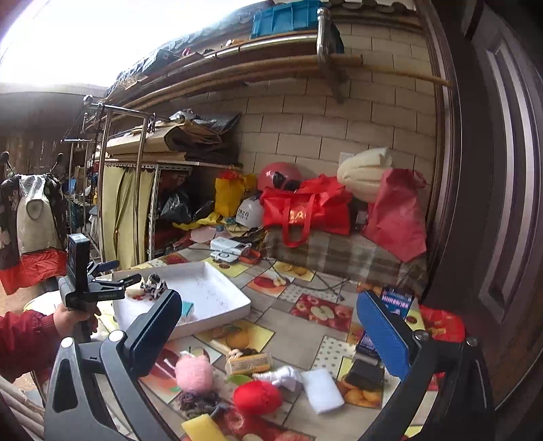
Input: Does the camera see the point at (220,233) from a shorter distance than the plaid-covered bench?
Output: no
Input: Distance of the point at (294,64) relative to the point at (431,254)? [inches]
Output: about 40.1 inches
